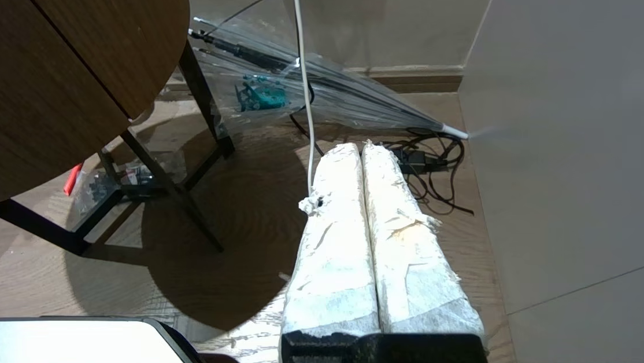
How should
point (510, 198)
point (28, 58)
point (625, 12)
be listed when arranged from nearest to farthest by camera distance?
point (28, 58) < point (625, 12) < point (510, 198)

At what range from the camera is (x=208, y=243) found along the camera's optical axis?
2.460 ft

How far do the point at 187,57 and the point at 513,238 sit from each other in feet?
2.025

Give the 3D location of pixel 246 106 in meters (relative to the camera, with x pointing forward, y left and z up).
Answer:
(0.750, 0.153, 0.150)

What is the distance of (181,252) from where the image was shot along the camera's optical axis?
0.745m

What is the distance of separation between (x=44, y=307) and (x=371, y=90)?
2.547ft

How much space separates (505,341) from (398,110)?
0.496 meters

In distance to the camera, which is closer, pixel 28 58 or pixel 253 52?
pixel 28 58

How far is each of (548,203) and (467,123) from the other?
0.353 m

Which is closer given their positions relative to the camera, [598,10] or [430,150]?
[598,10]

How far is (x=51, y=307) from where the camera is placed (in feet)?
2.325

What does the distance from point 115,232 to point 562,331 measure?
2.646 feet

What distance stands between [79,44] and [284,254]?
531mm

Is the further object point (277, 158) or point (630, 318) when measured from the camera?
point (277, 158)

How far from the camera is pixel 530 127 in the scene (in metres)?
0.555

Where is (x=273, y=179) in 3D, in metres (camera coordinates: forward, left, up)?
(0.808, 0.106, 0.004)

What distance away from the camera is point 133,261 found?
2.426 ft

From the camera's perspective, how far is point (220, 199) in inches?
31.16

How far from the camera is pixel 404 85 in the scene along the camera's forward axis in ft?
2.915

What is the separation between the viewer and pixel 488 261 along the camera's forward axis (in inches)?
27.98

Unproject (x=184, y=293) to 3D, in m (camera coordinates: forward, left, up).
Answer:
(0.709, 0.264, -0.213)

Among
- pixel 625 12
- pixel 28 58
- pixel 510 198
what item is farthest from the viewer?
pixel 510 198

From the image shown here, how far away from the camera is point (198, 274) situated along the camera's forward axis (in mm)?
724
